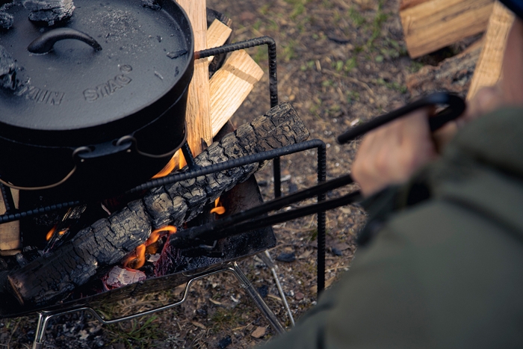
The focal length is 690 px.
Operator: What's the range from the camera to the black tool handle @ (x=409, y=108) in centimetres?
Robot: In this image, the depth of the black tool handle @ (x=409, y=108) is roughly 67.7 cm.
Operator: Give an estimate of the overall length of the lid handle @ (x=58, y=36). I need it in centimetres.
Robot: The true length of the lid handle @ (x=58, y=36), not its pixel size, is 7.8 cm.
